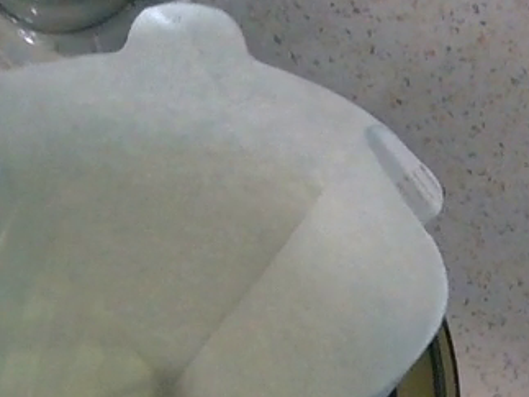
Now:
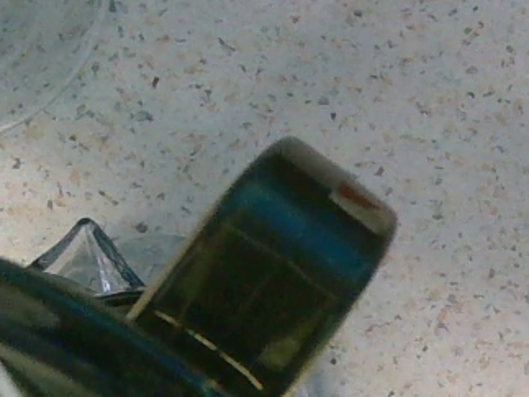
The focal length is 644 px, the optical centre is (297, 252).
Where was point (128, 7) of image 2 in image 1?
hidden
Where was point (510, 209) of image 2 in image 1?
[486, 257]
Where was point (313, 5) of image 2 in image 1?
[368, 90]
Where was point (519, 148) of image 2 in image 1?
[499, 215]
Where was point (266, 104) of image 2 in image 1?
hidden
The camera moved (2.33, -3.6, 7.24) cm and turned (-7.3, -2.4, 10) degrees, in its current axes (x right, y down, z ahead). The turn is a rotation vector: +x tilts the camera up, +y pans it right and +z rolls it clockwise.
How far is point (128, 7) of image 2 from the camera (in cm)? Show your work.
Match in image 1: hidden, so can't triangulate
Depth ≈ 21.2 cm
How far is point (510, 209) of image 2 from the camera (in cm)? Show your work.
Match in image 1: (486, 257)
Lens distortion: small
Without the rotation = (486, 257) rotated by (7.3, 2.4, -10) degrees = (508, 138)
Disparity in y = 138 - 209 = -71 px
Pixels from centre = 138 - 252 = -114 px
Depth = (focal length × move down - pixels from centre × move ahead) / disparity = (644 × (-3.6) - (-114) × 7.24) / (-71) = (-2318.4 - (-825.36)) / (-71) = -1493.04 / (-71) = 21.0 cm
